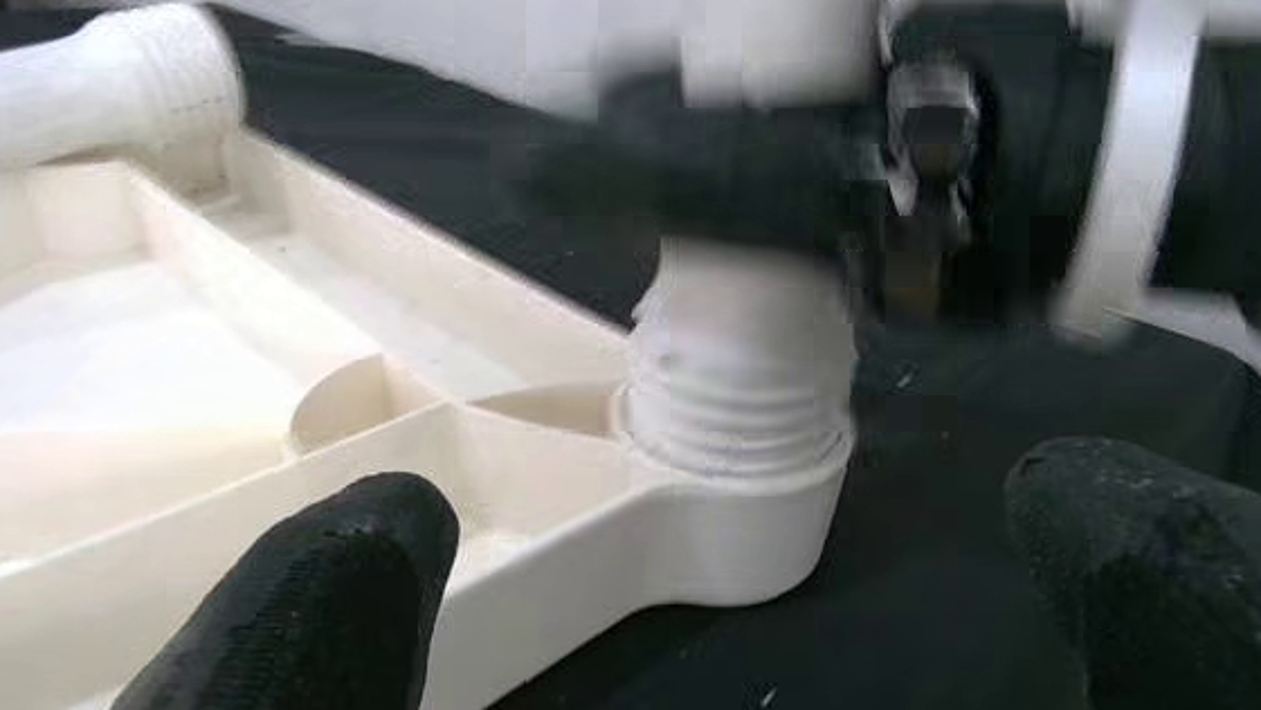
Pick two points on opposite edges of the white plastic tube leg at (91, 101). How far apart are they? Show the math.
True size ≈ 4.4 cm
Opposite edges: (79, 32), (99, 147)
Size in pixels = √((99 − 79)² + (147 − 32)²) = 117 px
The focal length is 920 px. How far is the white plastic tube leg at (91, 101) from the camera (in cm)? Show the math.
Distance = focal length × true size / size in pixels = 920 × 4.4 / 117 = 34.6 cm
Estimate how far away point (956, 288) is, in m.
0.158
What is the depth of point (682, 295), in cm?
19.8
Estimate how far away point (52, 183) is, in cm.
34.2
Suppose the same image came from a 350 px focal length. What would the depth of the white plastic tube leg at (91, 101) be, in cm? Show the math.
Distance = focal length × true size / size in pixels = 350 × 4.4 / 117 = 13.2 cm
